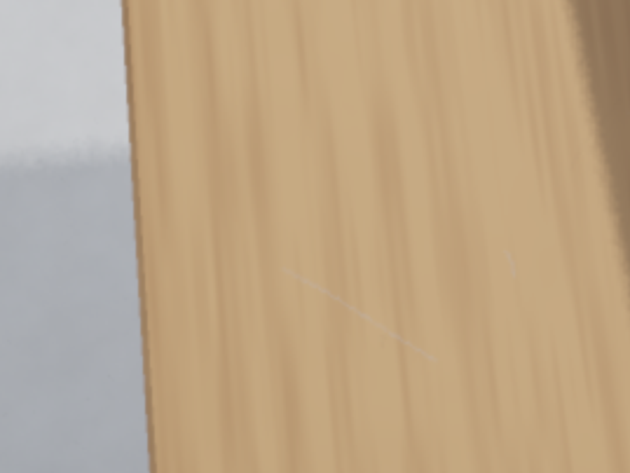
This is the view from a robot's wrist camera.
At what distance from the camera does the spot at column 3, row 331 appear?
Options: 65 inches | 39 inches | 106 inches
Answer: 39 inches
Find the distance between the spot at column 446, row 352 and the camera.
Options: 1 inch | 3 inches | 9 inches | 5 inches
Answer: 9 inches
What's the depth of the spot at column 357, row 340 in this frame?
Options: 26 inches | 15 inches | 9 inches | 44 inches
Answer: 9 inches
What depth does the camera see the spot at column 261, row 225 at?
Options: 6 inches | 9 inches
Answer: 9 inches
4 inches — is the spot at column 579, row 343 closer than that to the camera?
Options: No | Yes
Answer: No
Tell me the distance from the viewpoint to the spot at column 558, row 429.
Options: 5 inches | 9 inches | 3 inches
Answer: 9 inches
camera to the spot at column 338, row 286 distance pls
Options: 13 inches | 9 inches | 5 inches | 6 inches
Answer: 9 inches
